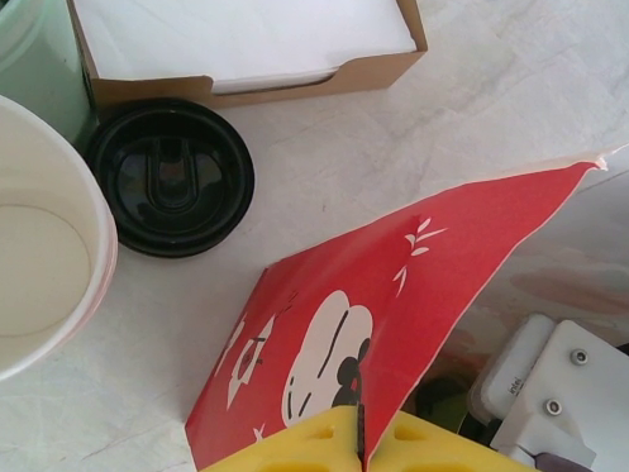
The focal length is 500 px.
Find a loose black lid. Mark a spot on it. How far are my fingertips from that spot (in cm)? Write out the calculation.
Where the fingertips would meet: at (366, 436), depth ≈ 9.3 cm
Loose black lid: at (168, 176), depth ≈ 29.1 cm
Ahead = object depth - fingertip depth = 29.1 - 9.3 = 19.8 cm
Right of the fingertips ≈ -11.4 cm
Down from the fingertips ≈ -7.7 cm
Distance = √(ahead² + right² + down²) = √(19.8² + (-11.4)² + (-7.7)²) = 24.1 cm
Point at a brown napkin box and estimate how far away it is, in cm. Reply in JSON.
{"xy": [237, 8], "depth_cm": 29.7}
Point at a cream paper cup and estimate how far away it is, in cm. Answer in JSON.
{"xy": [15, 272], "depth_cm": 22.7}
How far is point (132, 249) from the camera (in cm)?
29.4
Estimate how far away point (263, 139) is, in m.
0.336
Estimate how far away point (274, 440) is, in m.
0.077
